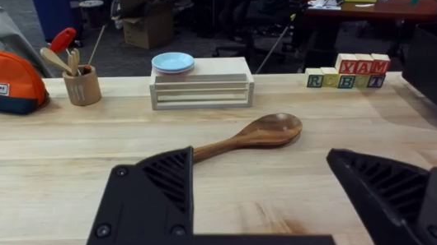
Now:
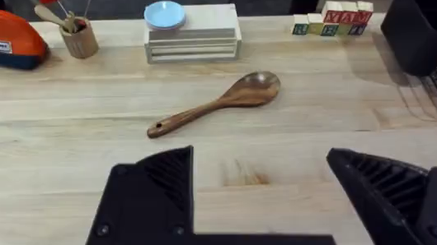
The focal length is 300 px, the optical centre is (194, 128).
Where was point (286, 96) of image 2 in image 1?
[310, 138]
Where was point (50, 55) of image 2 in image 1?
[49, 103]
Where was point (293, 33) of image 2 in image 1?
[308, 86]
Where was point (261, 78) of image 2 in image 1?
[281, 116]
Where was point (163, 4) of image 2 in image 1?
[172, 54]
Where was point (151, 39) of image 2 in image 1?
[157, 82]
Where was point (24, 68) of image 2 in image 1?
[18, 113]
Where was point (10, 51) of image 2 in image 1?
[7, 93]
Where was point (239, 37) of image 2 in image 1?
[251, 80]
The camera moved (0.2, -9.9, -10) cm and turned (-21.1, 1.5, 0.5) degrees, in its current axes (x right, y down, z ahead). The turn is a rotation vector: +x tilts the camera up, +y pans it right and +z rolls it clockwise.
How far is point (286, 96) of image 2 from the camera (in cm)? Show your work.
In image 1: (310, 138)
Lens distortion: small
Corrected for the turn = (310, 138) rotated by (21.1, -1.5, -0.5) degrees = (307, 23)
Parallax in y = 23 - 96 = -73 px
Pixels from centre = 23 - 128 = -105 px
Depth = (focal length × move down - pixels from centre × move ahead) / parallax = (300 × (-9.9) - (-105) × (-10)) / (-73) = (-2970 - 1050) / (-73) = -4020 / (-73) = 55.1 cm
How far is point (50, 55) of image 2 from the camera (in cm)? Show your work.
In image 1: (49, 103)
Lens distortion: small
Corrected for the turn = (49, 103) rotated by (21.1, -1.5, -0.5) degrees = (22, -17)
Parallax in y = -17 - 55 = -72 px
Pixels from centre = -17 - 128 = -145 px
Depth = (focal length × move down - pixels from centre × move ahead) / parallax = (300 × (-9.9) - (-145) × (-10)) / (-72) = (-2970 - 1450) / (-72) = -4420 / (-72) = 61.4 cm
